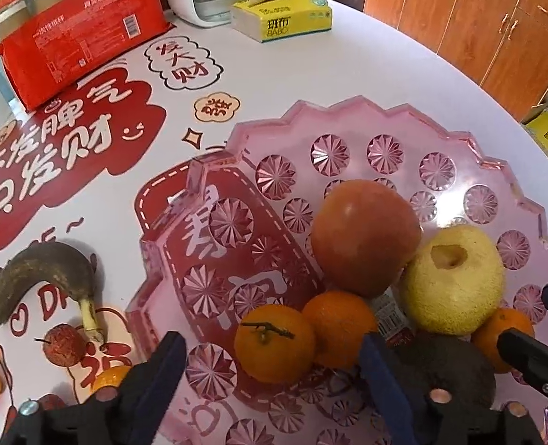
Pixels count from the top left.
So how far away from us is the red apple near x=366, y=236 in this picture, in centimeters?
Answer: 15 cm
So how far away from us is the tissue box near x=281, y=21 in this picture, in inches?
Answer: 14 in
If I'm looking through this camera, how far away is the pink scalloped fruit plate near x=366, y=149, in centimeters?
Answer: 20 cm
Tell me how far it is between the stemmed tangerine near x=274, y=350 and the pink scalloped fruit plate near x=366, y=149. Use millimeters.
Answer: 150 mm
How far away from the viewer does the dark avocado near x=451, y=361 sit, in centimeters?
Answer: 11 cm
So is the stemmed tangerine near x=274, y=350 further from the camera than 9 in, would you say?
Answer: nope
